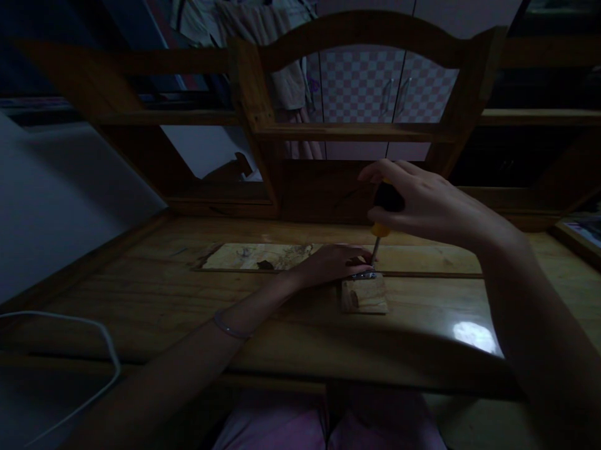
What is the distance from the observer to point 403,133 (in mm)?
296

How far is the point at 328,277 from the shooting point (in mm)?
282

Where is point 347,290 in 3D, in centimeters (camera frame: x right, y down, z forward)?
(7.7, 14.2, 30.6)

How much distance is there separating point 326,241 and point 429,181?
0.985 ft

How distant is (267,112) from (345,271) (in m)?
0.425

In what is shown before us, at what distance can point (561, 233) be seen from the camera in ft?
1.095

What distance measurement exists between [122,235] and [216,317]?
0.452m

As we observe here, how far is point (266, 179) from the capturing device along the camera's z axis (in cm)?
43.2

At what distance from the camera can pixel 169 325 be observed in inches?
12.66

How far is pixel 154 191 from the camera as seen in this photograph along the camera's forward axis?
0.561 metres

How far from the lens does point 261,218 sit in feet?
1.827

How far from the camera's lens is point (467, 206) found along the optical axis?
0.133 metres

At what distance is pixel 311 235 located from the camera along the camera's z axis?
0.463m

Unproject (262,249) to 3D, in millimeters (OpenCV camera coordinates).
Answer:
(-74, 69, 424)

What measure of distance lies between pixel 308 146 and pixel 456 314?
1.091 m

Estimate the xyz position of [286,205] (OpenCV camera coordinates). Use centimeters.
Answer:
(-3.2, -6.8, 51.5)

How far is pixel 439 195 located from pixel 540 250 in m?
0.435
